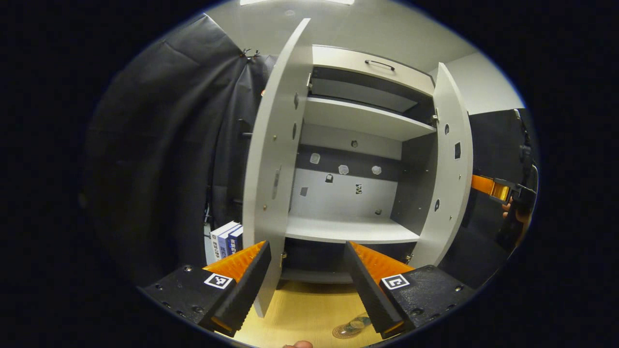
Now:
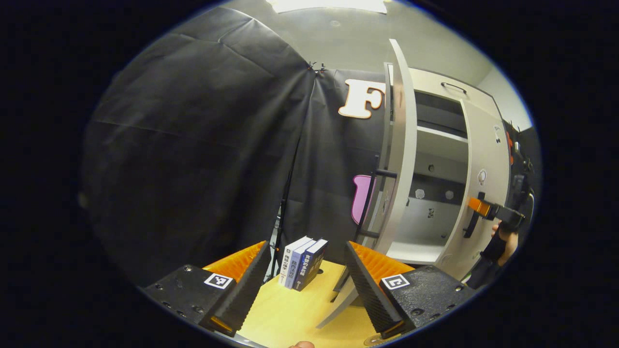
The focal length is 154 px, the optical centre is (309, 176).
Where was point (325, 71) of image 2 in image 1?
[258, 57]
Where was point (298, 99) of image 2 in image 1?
[223, 85]
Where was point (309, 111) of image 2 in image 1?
[233, 96]
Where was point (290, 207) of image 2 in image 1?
[216, 193]
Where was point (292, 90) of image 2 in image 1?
[217, 77]
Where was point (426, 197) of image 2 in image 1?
[351, 173]
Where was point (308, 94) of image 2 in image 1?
[234, 79]
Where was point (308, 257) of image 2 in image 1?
[233, 241]
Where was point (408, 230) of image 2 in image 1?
[337, 208]
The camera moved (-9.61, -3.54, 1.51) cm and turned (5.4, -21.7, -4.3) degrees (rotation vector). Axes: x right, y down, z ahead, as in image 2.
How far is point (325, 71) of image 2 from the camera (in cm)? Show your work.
Match in image 1: (258, 57)
Lens distortion: too large to triangulate
Estimated depth ≈ 77.5 cm
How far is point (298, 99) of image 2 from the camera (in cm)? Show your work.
Match in image 1: (223, 85)
Lens distortion: too large to triangulate
Estimated depth ≈ 66.2 cm
